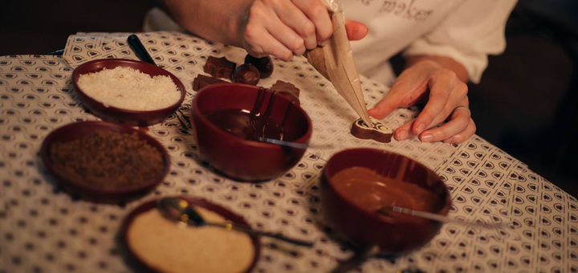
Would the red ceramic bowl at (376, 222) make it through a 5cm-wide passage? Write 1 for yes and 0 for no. 0
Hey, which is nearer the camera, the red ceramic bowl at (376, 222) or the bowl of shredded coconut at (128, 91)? The red ceramic bowl.
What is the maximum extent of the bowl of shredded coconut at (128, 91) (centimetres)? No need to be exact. 12cm.
